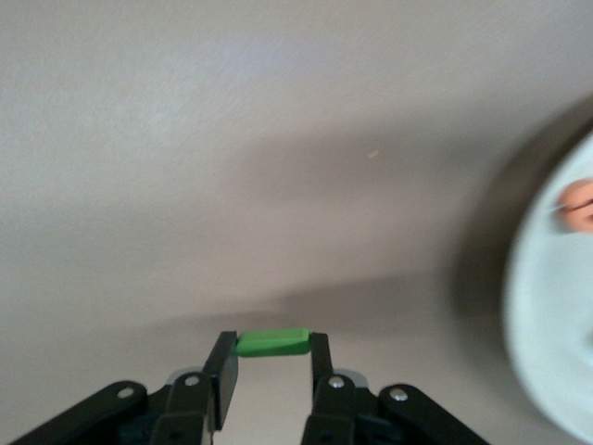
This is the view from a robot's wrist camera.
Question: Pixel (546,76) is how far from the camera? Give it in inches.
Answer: ~6.3 in

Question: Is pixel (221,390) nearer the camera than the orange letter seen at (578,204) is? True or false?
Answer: True

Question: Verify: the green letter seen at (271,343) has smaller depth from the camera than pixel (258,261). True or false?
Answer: True

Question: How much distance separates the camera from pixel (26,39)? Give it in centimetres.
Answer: ~16.3 cm

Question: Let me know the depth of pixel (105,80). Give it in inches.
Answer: ~6.5 in

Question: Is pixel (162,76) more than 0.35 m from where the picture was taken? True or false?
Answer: False

